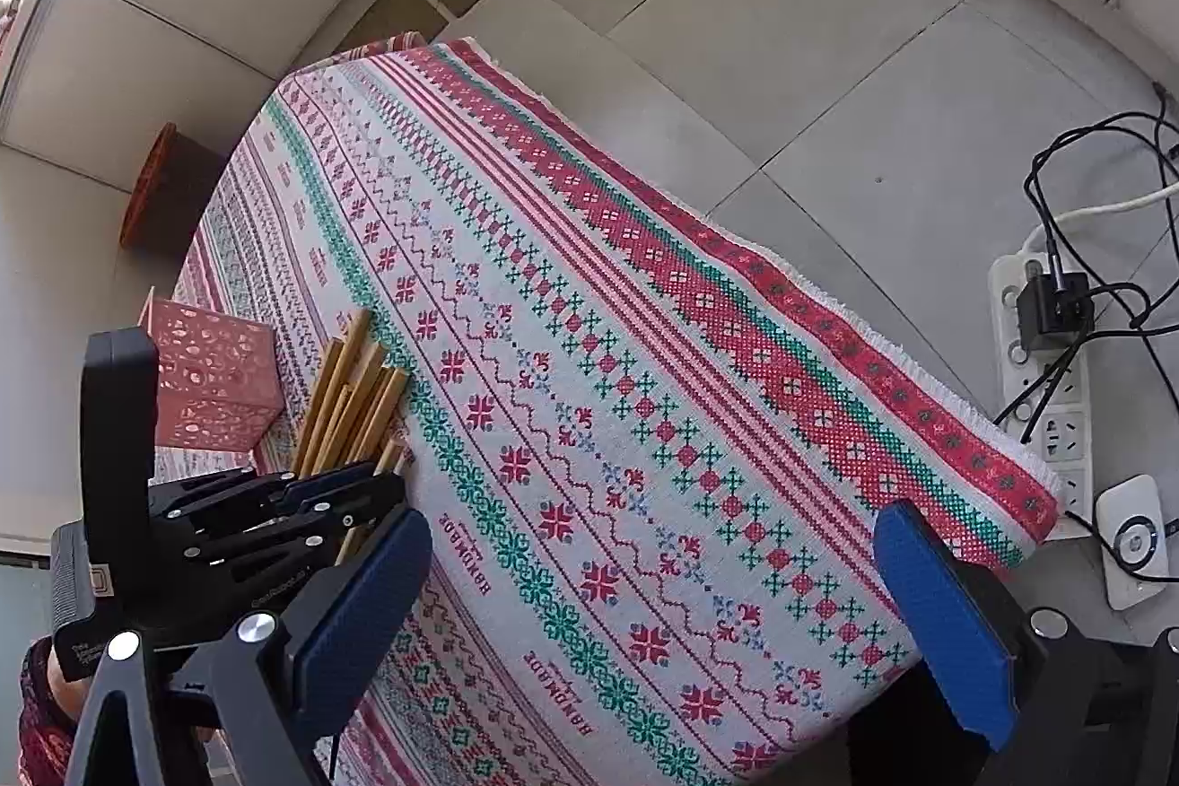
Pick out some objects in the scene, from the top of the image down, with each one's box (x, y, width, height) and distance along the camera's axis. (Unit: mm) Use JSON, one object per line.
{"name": "white power strip", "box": [989, 253, 104, 287], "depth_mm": 307}
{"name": "black power adapter", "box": [1017, 272, 78, 81], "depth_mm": 269}
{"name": "pink basket", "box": [140, 290, 144, 162], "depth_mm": 257}

